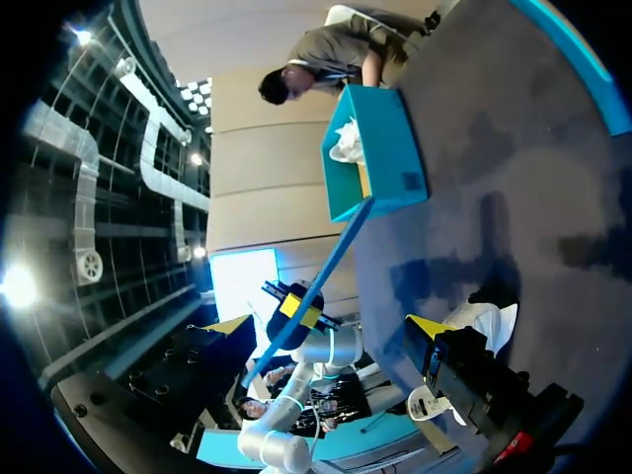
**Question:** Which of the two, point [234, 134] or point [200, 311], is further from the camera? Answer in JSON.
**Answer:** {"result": "point [200, 311]"}

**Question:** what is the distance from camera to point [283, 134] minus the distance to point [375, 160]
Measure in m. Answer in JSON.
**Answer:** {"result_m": 1.77}

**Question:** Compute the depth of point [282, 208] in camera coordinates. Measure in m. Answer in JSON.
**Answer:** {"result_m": 2.08}

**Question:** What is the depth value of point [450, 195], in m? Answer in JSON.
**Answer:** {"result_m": 0.35}

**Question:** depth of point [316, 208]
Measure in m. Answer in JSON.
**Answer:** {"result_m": 2.13}

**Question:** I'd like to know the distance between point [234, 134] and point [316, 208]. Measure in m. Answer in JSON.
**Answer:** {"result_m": 1.36}

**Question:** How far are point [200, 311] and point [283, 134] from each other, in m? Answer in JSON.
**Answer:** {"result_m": 5.18}

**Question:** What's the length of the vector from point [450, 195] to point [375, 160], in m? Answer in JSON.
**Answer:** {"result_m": 0.16}

